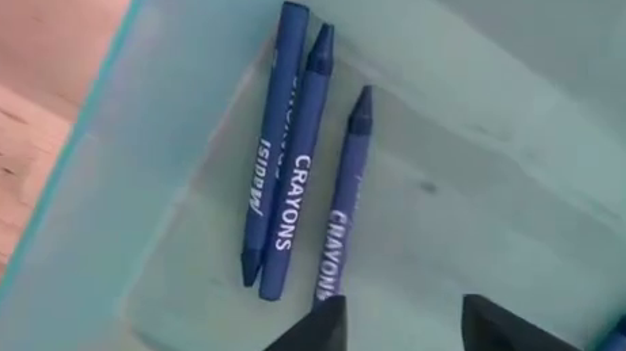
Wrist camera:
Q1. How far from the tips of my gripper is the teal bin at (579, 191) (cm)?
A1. 8.1 centimeters

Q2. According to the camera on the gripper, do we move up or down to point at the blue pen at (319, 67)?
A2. Up

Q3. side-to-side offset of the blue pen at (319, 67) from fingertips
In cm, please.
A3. Left: 2.5 centimeters

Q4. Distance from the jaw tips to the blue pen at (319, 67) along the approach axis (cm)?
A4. 3.9 centimeters

